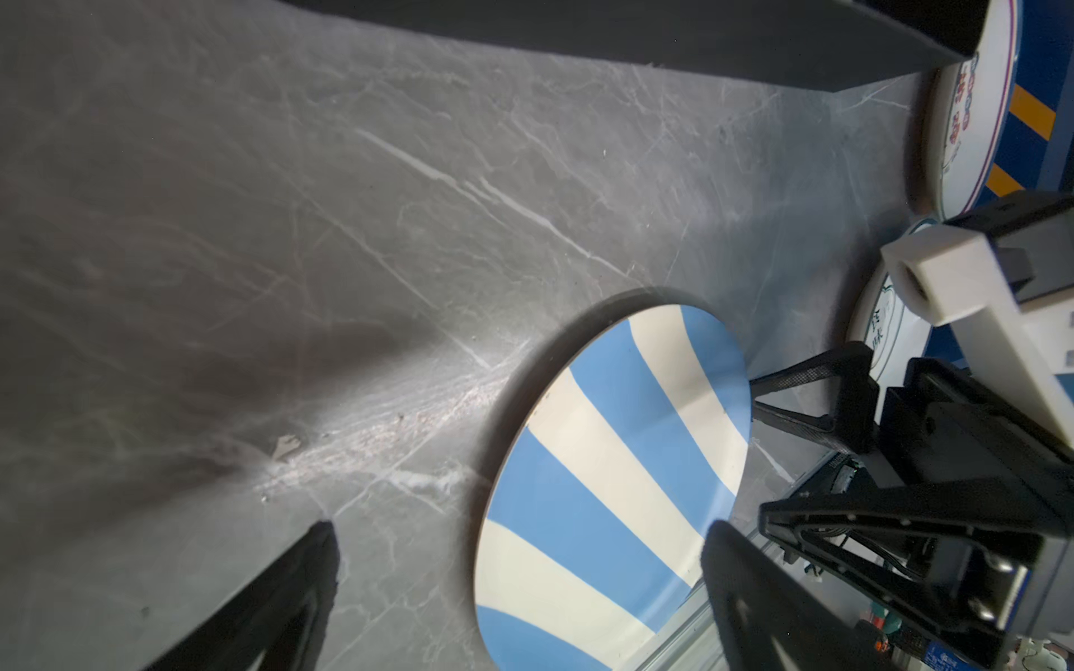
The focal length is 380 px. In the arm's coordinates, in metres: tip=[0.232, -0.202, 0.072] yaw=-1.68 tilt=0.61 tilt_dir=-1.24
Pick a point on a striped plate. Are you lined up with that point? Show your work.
Striped plate: at (621, 473)
Spot straight below the gripper: (442, 440)
Gap right in the image ≈ 0.095 m
Gap up in the image ≈ -0.044 m
Image right, in the arm's axes = (cos(yaw), sin(yaw)) = (cos(-1.68), sin(-1.68)) = (-0.109, -0.994)
Image up, in the arm's axes = (-sin(yaw), cos(yaw)) = (0.994, -0.109)
Move = gap right * image right + gap up * image up = 0.095 * (-0.109, -0.994) + (-0.044) * (0.994, -0.109) = (-0.054, -0.090) m
Goal = tip + move = (0.232, -0.202) + (-0.054, -0.090) = (0.178, -0.292) m
Distance to move = sqrt((-0.054)^2 + (-0.090)^2) = 0.105 m
Lined up (within 0.02 m)? 0.105 >= 0.02, so no
